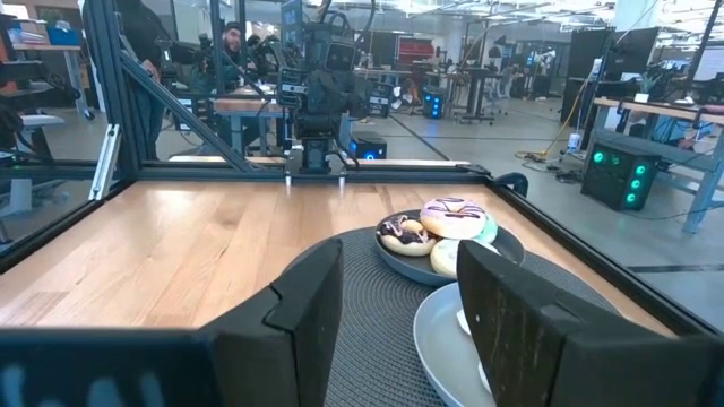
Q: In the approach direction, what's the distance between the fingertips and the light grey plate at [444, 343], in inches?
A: Looks like 6.7 in.
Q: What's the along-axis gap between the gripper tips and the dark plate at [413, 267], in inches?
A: Around 10.5 in forward.
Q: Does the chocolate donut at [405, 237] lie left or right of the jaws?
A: Pretty sure it's right.
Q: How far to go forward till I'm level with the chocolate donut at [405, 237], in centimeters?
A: Estimated 32.4 cm.
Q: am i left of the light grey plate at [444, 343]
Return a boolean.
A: True
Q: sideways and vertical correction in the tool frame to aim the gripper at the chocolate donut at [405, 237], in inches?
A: Go 1.7 in right and 5.9 in down.
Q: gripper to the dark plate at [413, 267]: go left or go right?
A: Right!
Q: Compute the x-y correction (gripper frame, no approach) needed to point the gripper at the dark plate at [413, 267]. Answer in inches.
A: Go 1.8 in right and 6.2 in down.
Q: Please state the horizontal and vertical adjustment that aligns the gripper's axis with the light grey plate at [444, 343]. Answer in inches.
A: Go 2.5 in right and 7.1 in down.
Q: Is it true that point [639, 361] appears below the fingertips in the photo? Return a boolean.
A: True.
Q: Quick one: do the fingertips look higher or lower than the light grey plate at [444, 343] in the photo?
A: In the photo, the fingertips appear higher than the light grey plate at [444, 343].
